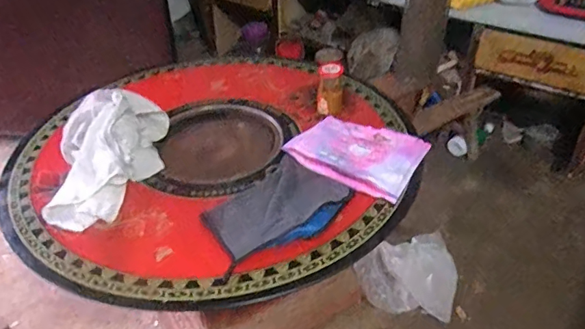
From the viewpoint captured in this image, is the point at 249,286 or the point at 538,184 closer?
the point at 249,286

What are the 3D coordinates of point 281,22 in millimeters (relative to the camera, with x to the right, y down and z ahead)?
(-42, -538, 1848)

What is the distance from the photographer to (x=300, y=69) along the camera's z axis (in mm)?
1237

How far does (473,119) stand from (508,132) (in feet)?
0.50

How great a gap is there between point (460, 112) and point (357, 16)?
48.7cm

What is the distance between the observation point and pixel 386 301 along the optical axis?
53.08 inches

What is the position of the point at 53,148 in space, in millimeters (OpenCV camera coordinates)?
(-500, -34, 1009)

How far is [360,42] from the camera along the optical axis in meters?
1.75

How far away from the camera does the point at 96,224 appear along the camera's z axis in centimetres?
86.2

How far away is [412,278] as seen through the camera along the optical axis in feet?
4.42

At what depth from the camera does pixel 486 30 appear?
1.50 metres

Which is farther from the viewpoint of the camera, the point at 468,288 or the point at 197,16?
the point at 197,16

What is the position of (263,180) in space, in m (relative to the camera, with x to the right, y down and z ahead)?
(-0.058, 0.031, 0.954)

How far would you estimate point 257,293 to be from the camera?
30.77 inches

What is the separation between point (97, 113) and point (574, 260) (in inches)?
51.06

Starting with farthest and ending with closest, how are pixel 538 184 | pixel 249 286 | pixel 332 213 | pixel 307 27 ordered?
pixel 307 27
pixel 538 184
pixel 332 213
pixel 249 286

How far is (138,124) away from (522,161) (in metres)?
1.33

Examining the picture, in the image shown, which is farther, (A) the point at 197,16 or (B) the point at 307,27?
(A) the point at 197,16

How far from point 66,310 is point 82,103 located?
2.142 feet

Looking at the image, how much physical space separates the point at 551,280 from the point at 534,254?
10.2 cm

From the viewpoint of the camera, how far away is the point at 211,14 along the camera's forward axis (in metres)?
2.02

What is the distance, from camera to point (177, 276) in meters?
0.80

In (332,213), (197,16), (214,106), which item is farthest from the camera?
(197,16)
